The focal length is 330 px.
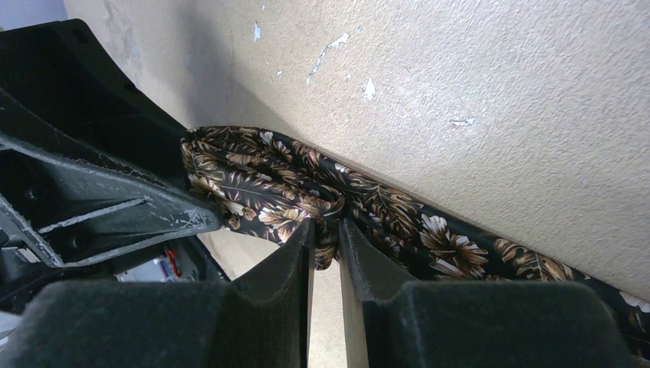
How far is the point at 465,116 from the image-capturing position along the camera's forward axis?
0.098m

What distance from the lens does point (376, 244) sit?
0.433 feet

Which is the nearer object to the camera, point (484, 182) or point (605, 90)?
point (605, 90)

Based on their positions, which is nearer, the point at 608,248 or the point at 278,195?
the point at 608,248

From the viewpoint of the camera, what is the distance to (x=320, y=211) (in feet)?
0.446

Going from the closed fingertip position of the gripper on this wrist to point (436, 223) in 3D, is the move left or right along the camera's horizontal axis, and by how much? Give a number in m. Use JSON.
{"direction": "right", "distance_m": 0.037}

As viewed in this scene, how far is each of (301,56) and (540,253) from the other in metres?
0.113

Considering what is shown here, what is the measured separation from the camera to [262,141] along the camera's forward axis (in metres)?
0.168

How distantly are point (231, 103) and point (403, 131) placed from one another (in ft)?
0.391

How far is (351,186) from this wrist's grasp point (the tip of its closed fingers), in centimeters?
2.3

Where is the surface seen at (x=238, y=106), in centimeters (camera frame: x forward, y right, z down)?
(19.0, -5.3, -4.8)

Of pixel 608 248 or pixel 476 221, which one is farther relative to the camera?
pixel 476 221

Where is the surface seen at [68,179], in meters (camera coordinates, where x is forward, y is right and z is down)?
(0.144, -0.115, -0.004)

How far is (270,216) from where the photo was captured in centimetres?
15.0

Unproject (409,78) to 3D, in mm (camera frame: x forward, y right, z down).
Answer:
(107, 25, -36)

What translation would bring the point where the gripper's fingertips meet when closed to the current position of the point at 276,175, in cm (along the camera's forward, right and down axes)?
(0.3, -2.3, -2.2)

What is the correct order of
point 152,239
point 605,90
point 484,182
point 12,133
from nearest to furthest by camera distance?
point 605,90
point 484,182
point 12,133
point 152,239

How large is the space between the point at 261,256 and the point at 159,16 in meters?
0.180

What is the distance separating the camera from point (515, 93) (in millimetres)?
87

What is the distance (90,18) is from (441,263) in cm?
43.0

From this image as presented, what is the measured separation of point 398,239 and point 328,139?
2.06 inches

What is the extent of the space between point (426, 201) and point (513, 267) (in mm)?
34

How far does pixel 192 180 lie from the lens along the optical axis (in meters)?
0.162

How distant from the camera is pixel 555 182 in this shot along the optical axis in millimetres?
87

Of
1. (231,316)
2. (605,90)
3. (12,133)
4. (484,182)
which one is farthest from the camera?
(12,133)

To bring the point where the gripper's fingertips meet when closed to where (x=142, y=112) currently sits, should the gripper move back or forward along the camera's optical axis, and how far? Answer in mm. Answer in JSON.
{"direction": "forward", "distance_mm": 28}

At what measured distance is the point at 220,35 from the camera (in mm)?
179
